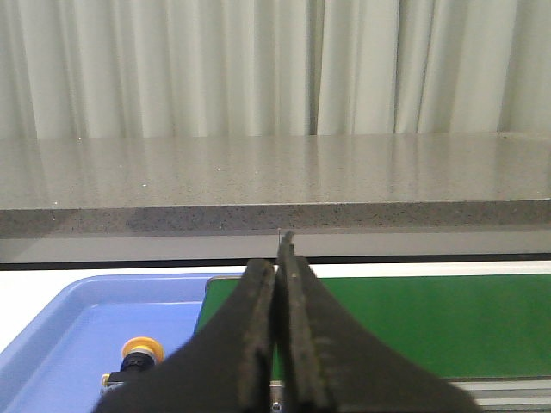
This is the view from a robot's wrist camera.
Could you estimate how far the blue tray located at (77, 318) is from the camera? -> Roughly 492 millimetres.
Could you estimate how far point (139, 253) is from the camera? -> Roughly 623 millimetres.
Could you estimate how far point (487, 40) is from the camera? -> Roughly 1133 millimetres.
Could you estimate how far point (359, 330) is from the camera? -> Roughly 79 millimetres.
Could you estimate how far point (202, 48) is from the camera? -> Roughly 1082 millimetres.
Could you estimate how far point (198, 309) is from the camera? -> Roughly 509 millimetres.
